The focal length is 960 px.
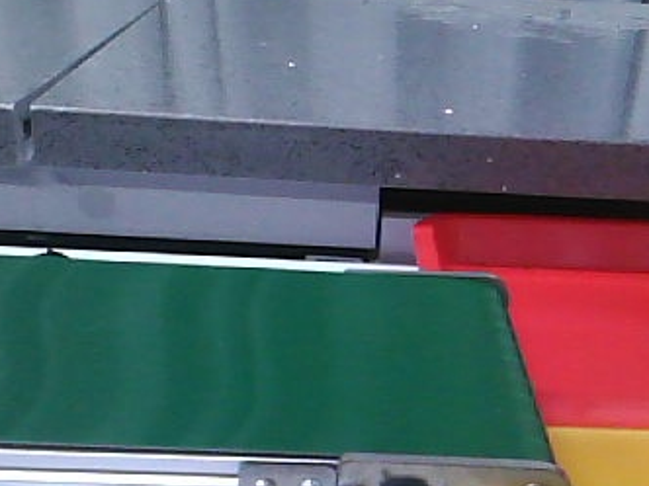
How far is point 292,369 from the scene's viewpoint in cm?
37.4

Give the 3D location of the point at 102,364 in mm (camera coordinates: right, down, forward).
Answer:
(-85, 47, 373)

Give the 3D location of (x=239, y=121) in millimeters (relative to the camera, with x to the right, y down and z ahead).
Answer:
(-52, -75, 604)

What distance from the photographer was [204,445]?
0.325 m

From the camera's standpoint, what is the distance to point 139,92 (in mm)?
653

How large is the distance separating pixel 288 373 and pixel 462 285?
0.116 metres

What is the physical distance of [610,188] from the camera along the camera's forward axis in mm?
607

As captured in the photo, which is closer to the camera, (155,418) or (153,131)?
(155,418)

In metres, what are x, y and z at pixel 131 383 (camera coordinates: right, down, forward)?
(-0.072, 0.053, 0.360)

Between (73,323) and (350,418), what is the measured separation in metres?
0.131

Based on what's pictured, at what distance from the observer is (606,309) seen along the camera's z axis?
23.04 inches

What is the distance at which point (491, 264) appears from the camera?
0.639 m

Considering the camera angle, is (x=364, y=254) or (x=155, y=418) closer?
(x=155, y=418)

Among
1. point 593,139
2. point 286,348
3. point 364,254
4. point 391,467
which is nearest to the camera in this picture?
point 391,467

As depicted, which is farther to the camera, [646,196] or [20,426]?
[646,196]

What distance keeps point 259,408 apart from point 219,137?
29.3cm

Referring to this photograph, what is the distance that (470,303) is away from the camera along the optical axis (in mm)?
434

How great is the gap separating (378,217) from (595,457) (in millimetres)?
270

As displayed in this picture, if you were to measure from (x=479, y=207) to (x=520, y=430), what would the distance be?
1.032 ft

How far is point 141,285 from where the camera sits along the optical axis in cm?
43.9

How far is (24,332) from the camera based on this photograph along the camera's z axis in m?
0.394

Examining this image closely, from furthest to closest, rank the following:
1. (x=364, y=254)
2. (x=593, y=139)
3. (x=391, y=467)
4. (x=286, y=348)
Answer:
(x=364, y=254) → (x=593, y=139) → (x=286, y=348) → (x=391, y=467)

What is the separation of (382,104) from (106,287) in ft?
0.929
